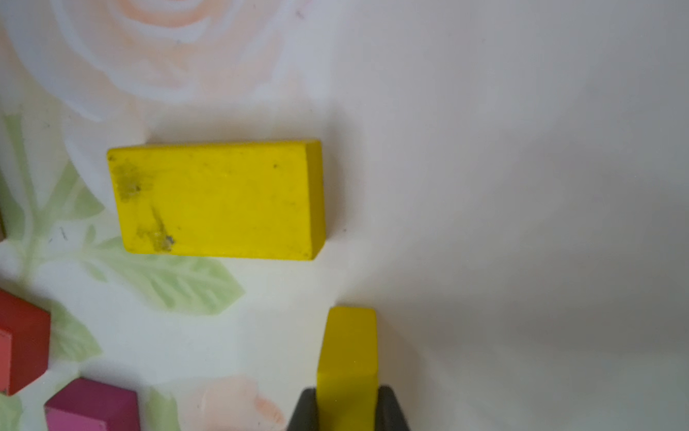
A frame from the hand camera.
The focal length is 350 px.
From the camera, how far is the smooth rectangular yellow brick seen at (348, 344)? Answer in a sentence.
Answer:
Along the camera's viewing axis, the smooth rectangular yellow brick seen at (348, 344) is 97 millimeters out.
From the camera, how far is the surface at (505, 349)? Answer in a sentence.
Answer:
Along the camera's viewing axis, the surface at (505, 349) is 111 millimeters out.
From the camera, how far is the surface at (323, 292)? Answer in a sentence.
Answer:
Along the camera's viewing axis, the surface at (323, 292) is 119 millimeters out.
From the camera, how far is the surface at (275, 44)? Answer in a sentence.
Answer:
Along the camera's viewing axis, the surface at (275, 44) is 101 millimeters out.
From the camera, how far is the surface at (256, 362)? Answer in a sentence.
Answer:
Along the camera's viewing axis, the surface at (256, 362) is 132 millimeters out.
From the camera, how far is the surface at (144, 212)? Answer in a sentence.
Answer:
Along the camera's viewing axis, the surface at (144, 212) is 107 millimeters out.
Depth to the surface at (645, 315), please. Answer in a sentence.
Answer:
In this image, the depth of the surface at (645, 315) is roughly 100 millimeters.
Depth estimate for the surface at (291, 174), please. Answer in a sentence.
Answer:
The picture puts the surface at (291, 174) at a depth of 94 millimeters.
